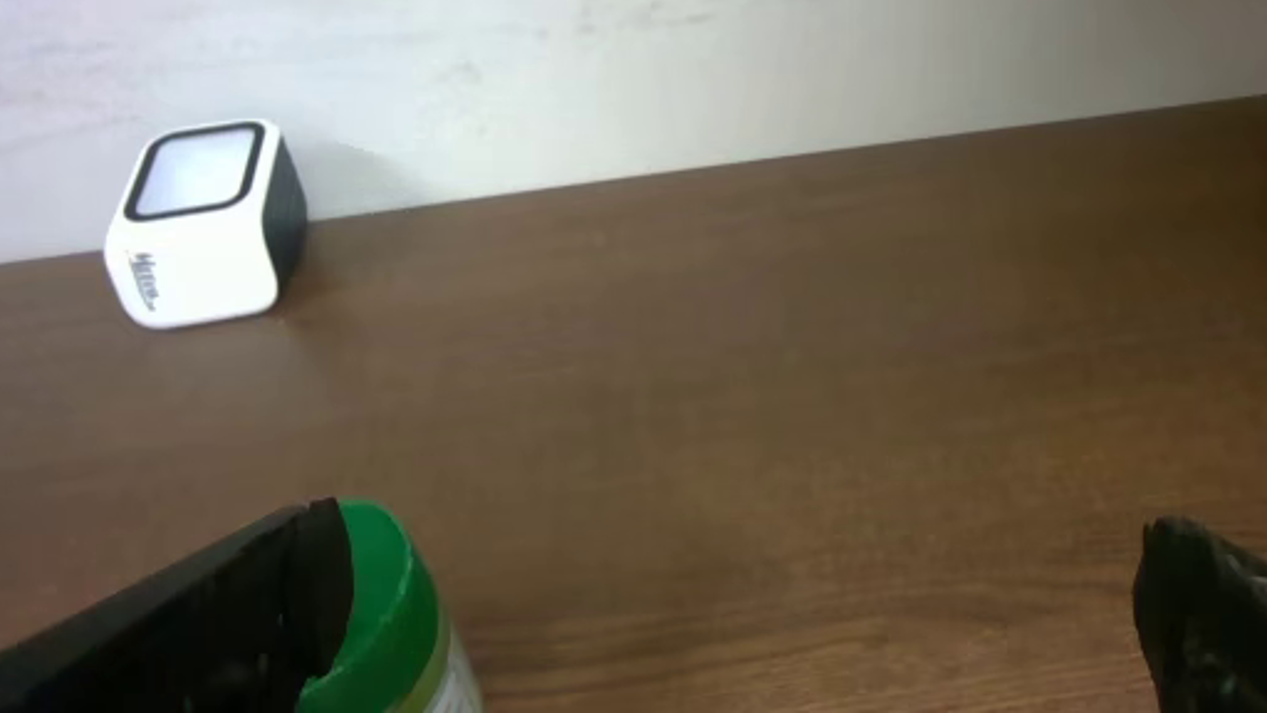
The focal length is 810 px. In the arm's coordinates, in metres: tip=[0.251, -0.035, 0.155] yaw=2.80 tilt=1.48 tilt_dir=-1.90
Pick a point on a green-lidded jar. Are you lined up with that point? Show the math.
Green-lidded jar: pixel (402, 672)
Spot straight below the gripper: below the picture
Offset right in the picture ~ -0.084 m
Offset up in the picture ~ 0.050 m
Picture right, in the arm's axes = (cos(yaw), sin(yaw)) = (cos(2.80), sin(2.80)) = (-0.942, 0.335)
Picture up, in the arm's axes = (-sin(yaw), cos(yaw)) = (-0.335, -0.942)
Move = offset right * picture right + offset up * picture up = -0.084 * (-0.942, 0.335) + 0.050 * (-0.335, -0.942) = (0.062, -0.075) m
Goal = tip + move = (0.251, -0.035) + (0.062, -0.075) = (0.313, -0.110) m
Length of the move = sqrt(0.062**2 + (-0.075)**2) = 0.097 m
Lined up (within 0.02 m)? 0.097 >= 0.02, so no
